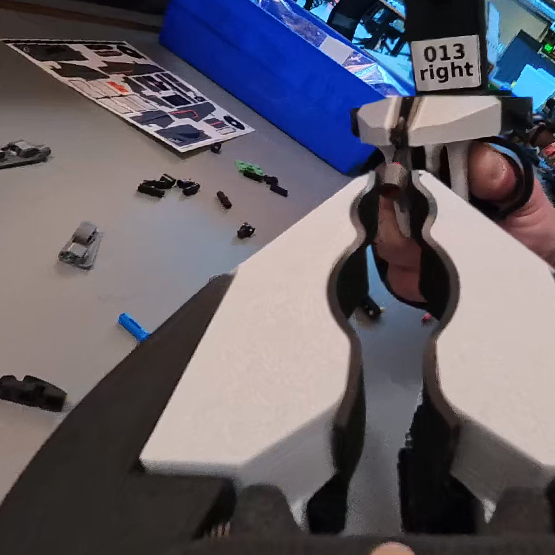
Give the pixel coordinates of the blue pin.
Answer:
(133, 327)

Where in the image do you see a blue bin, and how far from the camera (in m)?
(264, 58), 0.546 m

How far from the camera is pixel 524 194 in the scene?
20.9 cm

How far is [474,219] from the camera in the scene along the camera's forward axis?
0.102m

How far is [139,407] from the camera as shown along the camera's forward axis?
3.10 inches

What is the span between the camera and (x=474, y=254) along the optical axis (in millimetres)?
92

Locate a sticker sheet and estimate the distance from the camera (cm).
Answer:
(128, 93), 46.3 cm

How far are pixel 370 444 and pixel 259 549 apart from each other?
0.233 meters

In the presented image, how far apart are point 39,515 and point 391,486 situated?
8.82 inches

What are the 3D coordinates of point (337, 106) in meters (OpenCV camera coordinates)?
(0.068, -0.187, 0.531)

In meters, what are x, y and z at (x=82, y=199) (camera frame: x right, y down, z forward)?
(-0.107, -0.048, 0.327)

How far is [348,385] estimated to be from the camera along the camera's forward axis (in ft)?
0.245

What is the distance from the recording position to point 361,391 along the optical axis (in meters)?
0.081

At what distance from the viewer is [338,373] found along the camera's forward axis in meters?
0.077

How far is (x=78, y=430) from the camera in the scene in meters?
0.078
